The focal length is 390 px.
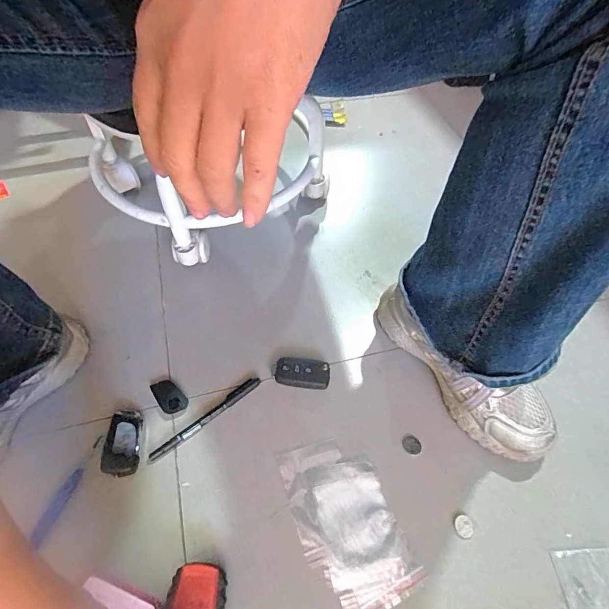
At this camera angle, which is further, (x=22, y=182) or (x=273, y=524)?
(x=22, y=182)

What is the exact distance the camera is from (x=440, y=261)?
1.154 feet

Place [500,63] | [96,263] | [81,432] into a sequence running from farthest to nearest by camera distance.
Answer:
1. [96,263]
2. [81,432]
3. [500,63]

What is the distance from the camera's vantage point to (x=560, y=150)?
0.222m

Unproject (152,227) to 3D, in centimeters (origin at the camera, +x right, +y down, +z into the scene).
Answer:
(-23.2, -11.8, 59.9)

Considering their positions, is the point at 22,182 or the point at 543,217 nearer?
the point at 543,217

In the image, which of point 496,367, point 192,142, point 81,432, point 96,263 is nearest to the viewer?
point 192,142

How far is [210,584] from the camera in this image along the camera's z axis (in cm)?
33.6

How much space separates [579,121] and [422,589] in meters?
0.384

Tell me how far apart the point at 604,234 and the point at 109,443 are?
464 mm

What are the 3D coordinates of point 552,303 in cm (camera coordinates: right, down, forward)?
(18.1, -0.1, 28.6)

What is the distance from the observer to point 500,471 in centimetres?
41.2

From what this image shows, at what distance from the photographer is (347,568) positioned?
0.360 meters

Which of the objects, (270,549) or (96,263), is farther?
(96,263)

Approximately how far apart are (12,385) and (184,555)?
0.218 meters

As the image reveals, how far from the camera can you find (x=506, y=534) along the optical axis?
0.383m

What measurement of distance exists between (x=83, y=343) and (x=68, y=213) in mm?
284

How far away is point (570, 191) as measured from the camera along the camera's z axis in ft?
0.780

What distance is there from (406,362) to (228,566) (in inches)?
11.26

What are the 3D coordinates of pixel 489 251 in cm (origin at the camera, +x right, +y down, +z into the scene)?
(14.2, -4.1, 30.2)

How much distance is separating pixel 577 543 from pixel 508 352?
215 mm

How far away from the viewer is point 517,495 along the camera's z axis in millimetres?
403

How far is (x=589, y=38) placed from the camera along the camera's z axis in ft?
0.592
